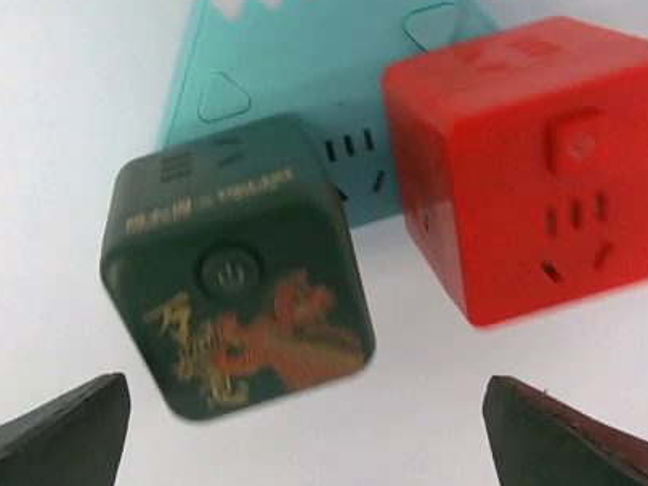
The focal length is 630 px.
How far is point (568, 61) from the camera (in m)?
0.151
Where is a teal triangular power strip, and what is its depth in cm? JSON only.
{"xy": [311, 0], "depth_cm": 19.5}
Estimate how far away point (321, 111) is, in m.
0.206
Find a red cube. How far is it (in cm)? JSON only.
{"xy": [541, 137], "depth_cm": 14.3}
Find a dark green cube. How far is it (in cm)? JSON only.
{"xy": [230, 275], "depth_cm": 15.2}
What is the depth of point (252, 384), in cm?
16.8
